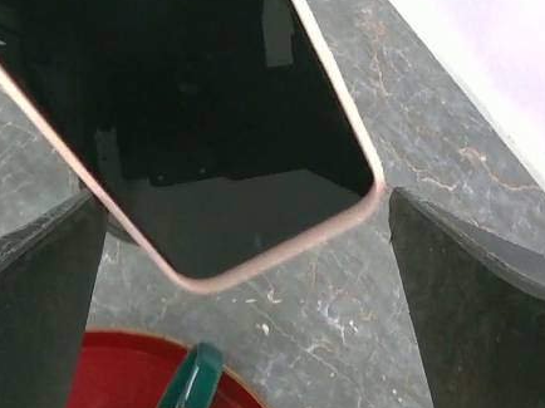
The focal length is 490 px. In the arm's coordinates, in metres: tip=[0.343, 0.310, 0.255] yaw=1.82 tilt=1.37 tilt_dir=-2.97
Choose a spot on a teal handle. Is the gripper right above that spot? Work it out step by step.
Teal handle: at (186, 379)
Spot straight below the gripper: (248, 201)
Error right in the picture: about 0.015 m, after correcting for the viewing angle (in raw pixels, the point is left of the landing spot)
Error up in the picture: about -0.046 m
Picture right, in the arm's axes = (cos(yaw), sin(yaw)) = (cos(1.82), sin(1.82)) = (-0.247, 0.969)
Picture up, in the arm's axes = (-sin(yaw), cos(yaw)) = (-0.969, -0.247)
Move = error right * picture right + error up * picture up = 0.015 * (-0.247, 0.969) + (-0.046) * (-0.969, -0.247) = (0.041, 0.026) m
Target = tip + move = (0.343, 0.310) + (0.041, 0.026) = (0.384, 0.336) m
Length of the move = sqrt(0.041^2 + 0.026^2) = 0.049 m
Lined up (within 0.02 m)? 0.049 >= 0.02, so no
